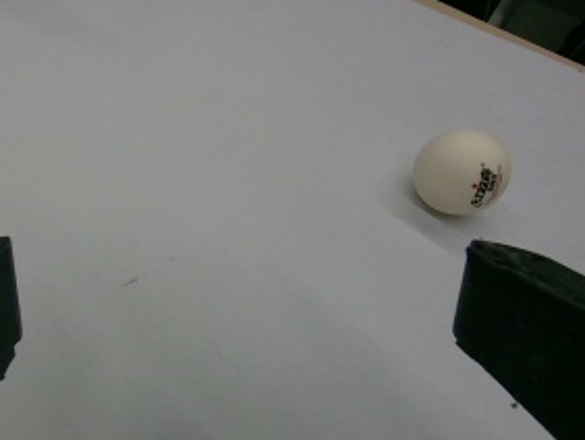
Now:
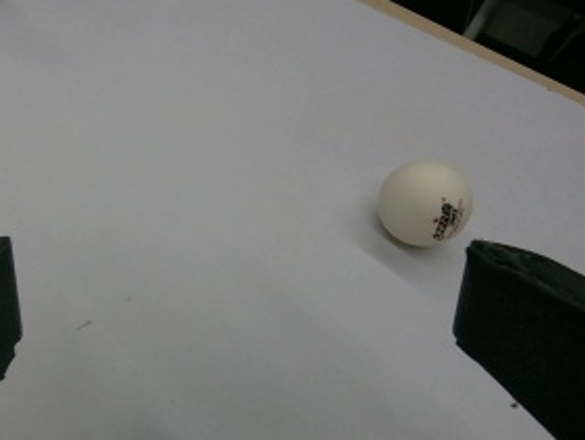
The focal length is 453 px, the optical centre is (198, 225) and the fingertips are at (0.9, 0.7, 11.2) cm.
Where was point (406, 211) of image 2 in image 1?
[442, 180]
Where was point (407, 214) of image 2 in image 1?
[443, 183]
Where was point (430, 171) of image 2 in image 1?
[467, 139]
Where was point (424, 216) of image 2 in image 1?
[461, 184]
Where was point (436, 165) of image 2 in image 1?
[474, 133]
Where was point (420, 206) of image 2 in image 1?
[456, 174]
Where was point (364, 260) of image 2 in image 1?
[399, 231]
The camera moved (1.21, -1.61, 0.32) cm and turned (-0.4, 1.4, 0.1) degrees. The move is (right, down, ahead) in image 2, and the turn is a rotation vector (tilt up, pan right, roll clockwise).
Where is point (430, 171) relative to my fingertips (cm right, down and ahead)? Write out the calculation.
Same point in image 1: (467, 139)
Lens distortion: small
Corrected for the turn = (467, 139) rotated by (0.4, -1.4, -0.1) degrees = (452, 136)
Parallax in y = 136 - 171 = -35 px
Pixels from centre = 136 - 225 = -89 px
Depth = (focal length * move down - pixels from centre * move ahead) / parallax = (453 * (-1.61) - (-89) * 0.32) / (-35) = (-729.33 - (-28.48)) / (-35) = -700.85 / (-35) = 20.0 cm
Right of the camera = (x - centre x) * depth / focal length = (430 - 198) * 20.0 / 453 = 10.2 cm
Down from the camera = (y - centre y) * depth / focal length = (171 - 225) * 20.0 / 453 = -2.4 cm
Offset = (right, down, depth) - fingertips = (10.2, -2.4, 20.0) - (0.9, 0.7, 11.2) = (9.3, -3.1, 8.8) cm
Would closing now pinch that exact spot? no
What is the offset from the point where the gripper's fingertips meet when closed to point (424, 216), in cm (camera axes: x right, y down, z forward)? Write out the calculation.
Same point in image 1: (461, 184)
Lens distortion: small
Corrected for the turn = (461, 184) rotated by (0.4, -1.4, -0.1) degrees = (446, 181)
Parallax in y = 181 - 216 = -35 px
Pixels from centre = 181 - 225 = -44 px
Depth = (focal length * move down - pixels from centre * move ahead) / parallax = (453 * (-1.61) - (-44) * 0.32) / (-35) = (-729.33 - (-14.08)) / (-35) = -715.25 / (-35) = 20.4 cm
Right of the camera = (x - centre x) * depth / focal length = (424 - 198) * 20.4 / 453 = 10.2 cm
Down from the camera = (y - centre y) * depth / focal length = (216 - 225) * 20.4 / 453 = -0.4 cm
Offset = (right, down, depth) - fingertips = (10.2, -0.4, 20.4) - (0.9, 0.7, 11.2) = (9.3, -1.1, 9.2) cm
Would closing now pinch that exact spot? no
